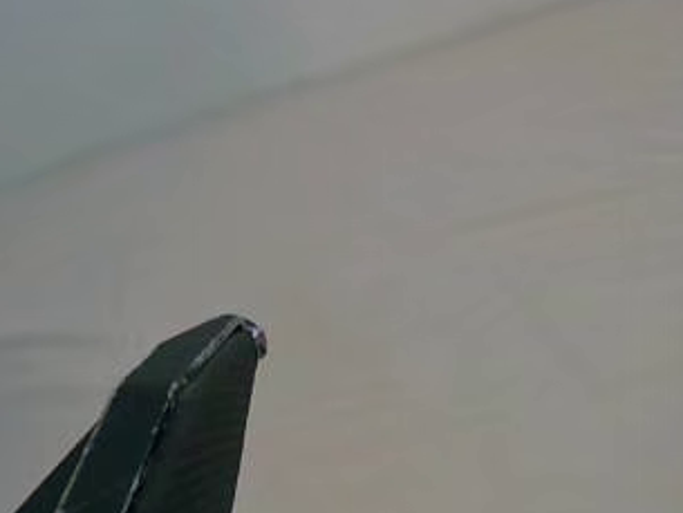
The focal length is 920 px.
the spot at pixel (480, 471) further than 27 centimetres from cam yes
What distance separates the spot at pixel (507, 484) from the camera, in centimetres? about 52 centimetres
please estimate depth for the spot at pixel (126, 455)
(in centimetres) about 8 centimetres
distance from camera to the spot at pixel (135, 99), in centimetres? about 93 centimetres
Could you figure out which of the spot at pixel (478, 458) and the spot at pixel (124, 209) is farther away? the spot at pixel (124, 209)
What is the distance between the spot at pixel (417, 99) and the spot at pixel (124, 209), measured point to point, in centimetres? about 30 centimetres
Estimate how far from the lens the spot at pixel (417, 99) is. (in centimetres) about 90 centimetres
What is the true 3D distance from the spot at pixel (478, 458) to the spot at pixel (480, 471), in centimetres? about 1 centimetre
